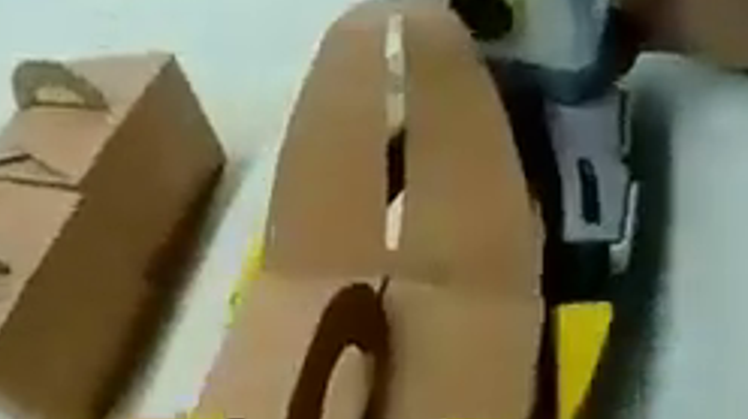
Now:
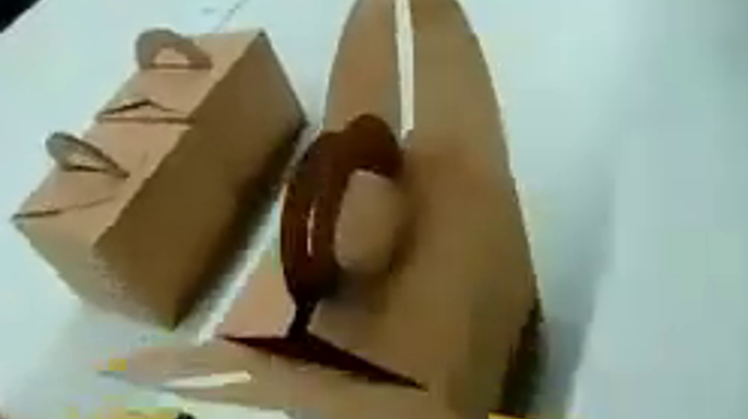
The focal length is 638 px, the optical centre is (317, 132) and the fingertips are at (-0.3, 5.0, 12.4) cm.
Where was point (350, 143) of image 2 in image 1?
[332, 326]
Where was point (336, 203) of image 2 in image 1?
[316, 405]
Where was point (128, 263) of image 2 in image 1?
[22, 379]
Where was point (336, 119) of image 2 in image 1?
[300, 254]
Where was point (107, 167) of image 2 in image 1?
out of view
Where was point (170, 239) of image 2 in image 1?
[71, 337]
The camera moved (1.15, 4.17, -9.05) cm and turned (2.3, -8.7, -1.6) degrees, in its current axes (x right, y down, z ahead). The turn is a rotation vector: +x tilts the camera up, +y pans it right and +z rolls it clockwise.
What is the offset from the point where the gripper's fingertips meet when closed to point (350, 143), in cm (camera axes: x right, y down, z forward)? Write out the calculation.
In image 1: (332, 326)
Lens distortion: small
Corrected for the turn = (332, 326) rotated by (-2.3, 8.7, 1.6) degrees = (425, 359)
Shift in y = 359 − 143 = 216 px
Pixels from centre = 359 − 132 = 227 px
Depth = (focal length × move down − pixels from centre × move ahead) ÷ shift = (638 × 4.17 − 227 × (-9.05)) ÷ 216 = (2660.46 − (-2054.35)) ÷ 216 = 4714.81 ÷ 216 = 21.8 cm
Right of the camera = (x − centre x) × depth ÷ focal length = (350 − 317) × 21.8 ÷ 638 = 1.1 cm
Down from the camera = (y − centre y) × depth ÷ focal length = (143 − 132) × 21.8 ÷ 638 = 0.4 cm
Offset = (right, down, depth) − fingertips = (1.1, 0.4, 21.8) − (-0.3, 5.0, 12.4) = (1.4, -4.6, 9.4) cm
Would the fingertips close on that exact spot? no
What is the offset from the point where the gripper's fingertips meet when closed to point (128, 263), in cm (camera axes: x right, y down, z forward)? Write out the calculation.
In image 1: (22, 379)
Lens distortion: too large to triangulate
Estimated depth ≈ 33.2 cm
Right of the camera ≈ -10.3 cm
Down from the camera ≈ 7.2 cm
Offset = (right, down, depth) − fingertips = (-10.3, 7.2, 33.2) − (-0.3, 5.0, 12.4) = (-10.0, 2.2, 20.8) cm
Would the fingertips close on that exact spot? no
